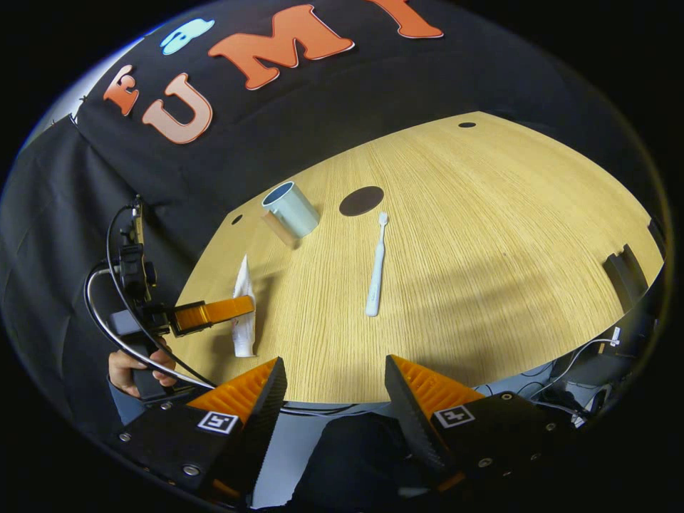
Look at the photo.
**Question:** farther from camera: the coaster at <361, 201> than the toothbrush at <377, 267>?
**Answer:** yes

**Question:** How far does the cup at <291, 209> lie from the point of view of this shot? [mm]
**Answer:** From where the picture was taken, the cup at <291, 209> is about 384 millimeters away.

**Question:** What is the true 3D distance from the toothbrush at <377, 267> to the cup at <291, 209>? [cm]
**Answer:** distance from the toothbrush at <377, 267> to the cup at <291, 209> is roughly 20.1 centimeters

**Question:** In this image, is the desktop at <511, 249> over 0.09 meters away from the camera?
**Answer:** yes

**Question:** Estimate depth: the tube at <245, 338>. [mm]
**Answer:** The tube at <245, 338> is at a depth of 269 millimeters.

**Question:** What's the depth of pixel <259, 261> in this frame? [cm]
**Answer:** The distance from the camera to pixel <259, 261> is 44.4 centimeters.

